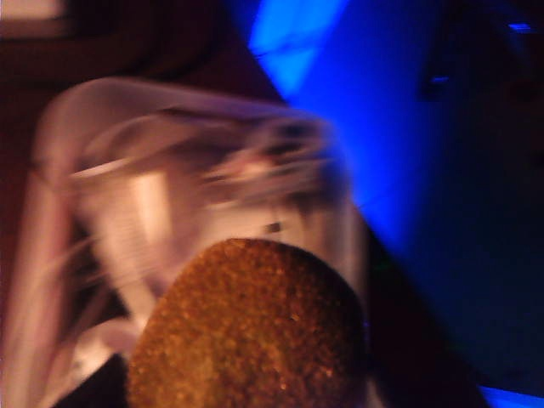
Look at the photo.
can see the fuzzy brown fruit = Y.
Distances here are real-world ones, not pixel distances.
line length the point at <211, 201> to the point at <104, 274> = 62 mm.
